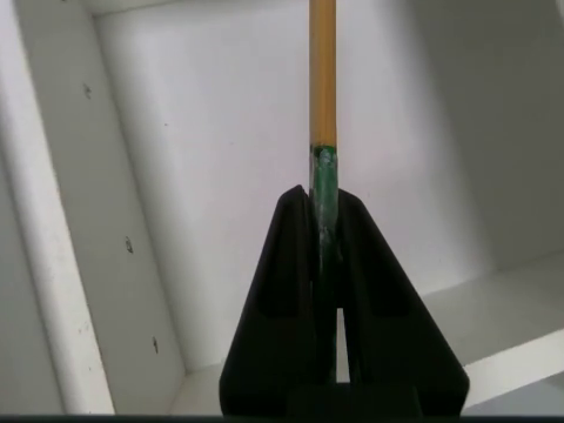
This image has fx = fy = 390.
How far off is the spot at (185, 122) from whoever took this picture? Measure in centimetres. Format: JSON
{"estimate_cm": 29.5}
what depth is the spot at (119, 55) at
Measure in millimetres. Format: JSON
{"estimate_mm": 297}
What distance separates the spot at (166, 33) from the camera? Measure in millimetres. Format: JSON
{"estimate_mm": 300}
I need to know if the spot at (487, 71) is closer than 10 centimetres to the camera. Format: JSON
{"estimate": false}
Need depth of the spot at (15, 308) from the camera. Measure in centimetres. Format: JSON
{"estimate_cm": 14.6}
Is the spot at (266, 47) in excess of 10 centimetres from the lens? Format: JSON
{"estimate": true}
